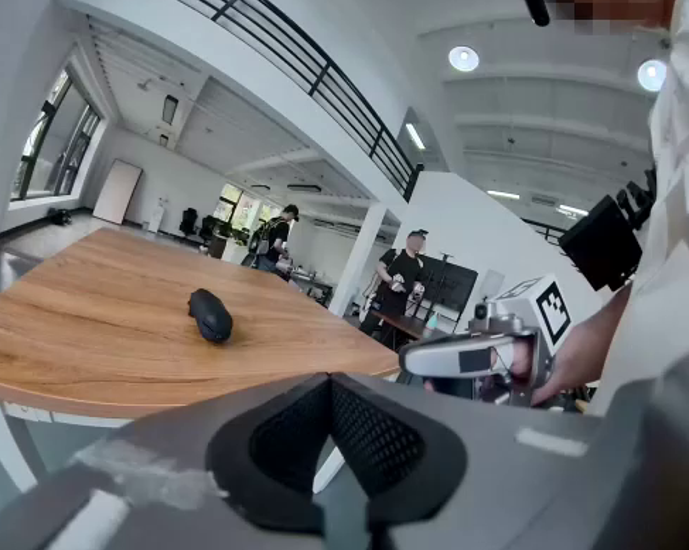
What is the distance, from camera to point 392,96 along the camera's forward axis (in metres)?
3.078

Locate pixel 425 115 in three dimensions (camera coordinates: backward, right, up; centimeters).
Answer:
(-349.5, 165.0, 309.5)

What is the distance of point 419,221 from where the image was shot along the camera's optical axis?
377.9 cm

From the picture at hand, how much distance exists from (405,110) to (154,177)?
5881 millimetres

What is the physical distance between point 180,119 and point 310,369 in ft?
14.297

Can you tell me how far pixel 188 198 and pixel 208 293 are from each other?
231.02 inches

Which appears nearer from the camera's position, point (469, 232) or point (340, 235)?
point (469, 232)

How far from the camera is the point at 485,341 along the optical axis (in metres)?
0.170

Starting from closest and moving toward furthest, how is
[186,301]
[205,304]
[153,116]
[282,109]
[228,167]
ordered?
[205,304] → [186,301] → [282,109] → [153,116] → [228,167]

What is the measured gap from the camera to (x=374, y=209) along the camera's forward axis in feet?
12.036

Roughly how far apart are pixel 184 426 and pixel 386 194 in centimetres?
386.4

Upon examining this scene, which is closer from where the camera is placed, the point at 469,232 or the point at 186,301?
the point at 186,301

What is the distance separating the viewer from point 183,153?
3.997m

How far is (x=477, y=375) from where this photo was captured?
0.526 feet

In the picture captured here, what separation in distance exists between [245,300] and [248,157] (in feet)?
14.048

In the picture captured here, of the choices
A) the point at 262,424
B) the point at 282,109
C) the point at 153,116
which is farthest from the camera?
the point at 153,116

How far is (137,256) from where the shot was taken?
503 millimetres

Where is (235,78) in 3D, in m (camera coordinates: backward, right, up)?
(-1.463, -1.029, 1.939)

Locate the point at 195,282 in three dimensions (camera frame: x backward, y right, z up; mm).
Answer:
(-565, -451, -26)

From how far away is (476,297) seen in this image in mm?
2763

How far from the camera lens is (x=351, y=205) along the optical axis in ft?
14.146

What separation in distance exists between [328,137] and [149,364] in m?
2.922

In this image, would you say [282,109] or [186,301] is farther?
[282,109]
